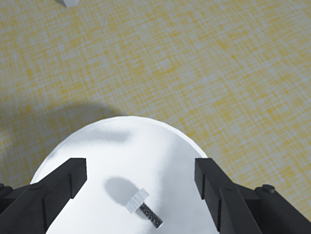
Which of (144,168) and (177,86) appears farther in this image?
(177,86)

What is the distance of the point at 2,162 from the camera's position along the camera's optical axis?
192mm

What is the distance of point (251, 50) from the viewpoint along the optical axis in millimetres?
222

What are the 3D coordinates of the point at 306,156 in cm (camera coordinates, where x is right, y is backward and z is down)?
(12.8, -18.5, 3.4)

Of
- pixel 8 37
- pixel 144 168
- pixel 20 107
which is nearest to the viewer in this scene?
pixel 144 168

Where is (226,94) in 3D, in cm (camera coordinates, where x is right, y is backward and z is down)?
(6.8, -20.7, -2.2)

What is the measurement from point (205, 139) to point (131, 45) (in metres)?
0.124

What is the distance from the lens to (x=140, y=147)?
0.589ft

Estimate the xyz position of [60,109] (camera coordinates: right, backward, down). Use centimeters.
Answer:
(-9.0, -20.7, -0.7)

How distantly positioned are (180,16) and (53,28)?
14.1 centimetres

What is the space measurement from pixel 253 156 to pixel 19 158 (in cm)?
20.5

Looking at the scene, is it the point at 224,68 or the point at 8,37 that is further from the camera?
the point at 8,37

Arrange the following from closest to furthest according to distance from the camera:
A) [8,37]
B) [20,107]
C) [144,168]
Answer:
[144,168] < [20,107] < [8,37]

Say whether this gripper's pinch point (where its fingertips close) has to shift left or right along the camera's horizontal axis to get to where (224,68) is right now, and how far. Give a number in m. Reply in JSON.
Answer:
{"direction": "right", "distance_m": 0.077}

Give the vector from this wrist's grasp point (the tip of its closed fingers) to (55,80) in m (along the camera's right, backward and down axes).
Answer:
(-0.091, -0.089, -0.067)

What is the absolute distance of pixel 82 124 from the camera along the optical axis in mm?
202

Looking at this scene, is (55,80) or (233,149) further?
(55,80)

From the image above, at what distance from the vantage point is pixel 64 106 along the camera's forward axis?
0.208 metres

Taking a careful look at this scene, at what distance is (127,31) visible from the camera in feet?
0.771

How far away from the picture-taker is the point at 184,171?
17.0 cm

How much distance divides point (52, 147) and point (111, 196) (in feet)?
0.234

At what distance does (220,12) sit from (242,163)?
164mm

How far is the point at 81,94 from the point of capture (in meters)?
0.212

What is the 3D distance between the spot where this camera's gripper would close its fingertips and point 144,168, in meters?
0.055

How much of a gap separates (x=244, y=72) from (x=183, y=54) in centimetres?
6.4

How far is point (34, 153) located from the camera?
194 millimetres
